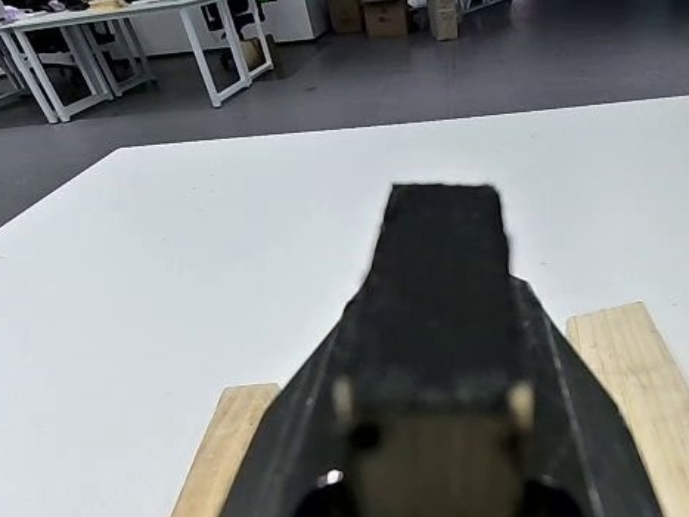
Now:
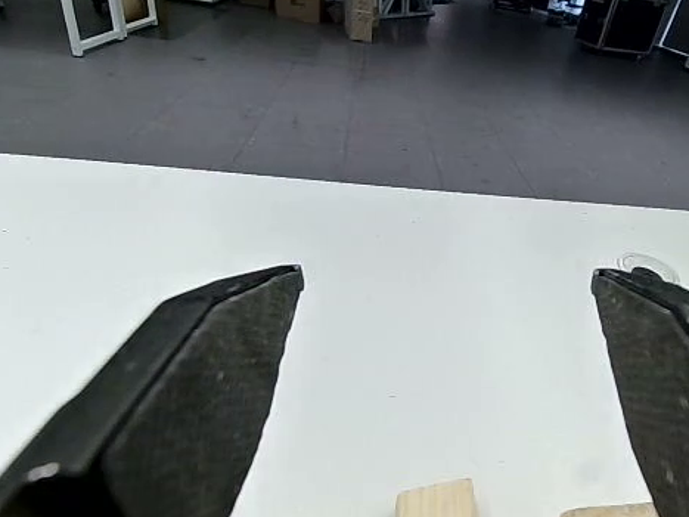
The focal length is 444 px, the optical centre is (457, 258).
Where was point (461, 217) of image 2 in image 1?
[581, 121]
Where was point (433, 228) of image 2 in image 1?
[553, 133]
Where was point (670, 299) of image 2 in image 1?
on the gripper
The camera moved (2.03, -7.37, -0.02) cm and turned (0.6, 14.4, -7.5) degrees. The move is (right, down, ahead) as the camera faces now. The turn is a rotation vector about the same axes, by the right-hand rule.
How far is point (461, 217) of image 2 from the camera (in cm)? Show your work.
Same point in image 1: (581, 121)
Lens distortion: small
Corrected for the turn = (581, 121) rotated by (-0.6, -14.4, 7.5) degrees = (482, 141)
Parallax in y = 141 - 217 = -76 px
Pixels from centre = 141 - 258 = -117 px
Depth = (focal length * move down - pixels from centre * move ahead) / parallax = (444 * (-7.37) - (-117) * (-0.02)) / (-76) = (-3272.28 - 2.34) / (-76) = -3274.62 / (-76) = 43.1 cm
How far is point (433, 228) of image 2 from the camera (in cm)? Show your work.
Same point in image 1: (553, 133)
Lens distortion: small
Corrected for the turn = (553, 133) rotated by (-0.6, -14.4, 7.5) degrees = (455, 147)
Parallax in y = 147 - 228 = -81 px
Pixels from centre = 147 - 258 = -111 px
Depth = (focal length * move down - pixels from centre * move ahead) / parallax = (444 * (-7.37) - (-111) * (-0.02)) / (-81) = (-3272.28 - 2.22) / (-81) = -3274.5 / (-81) = 40.4 cm
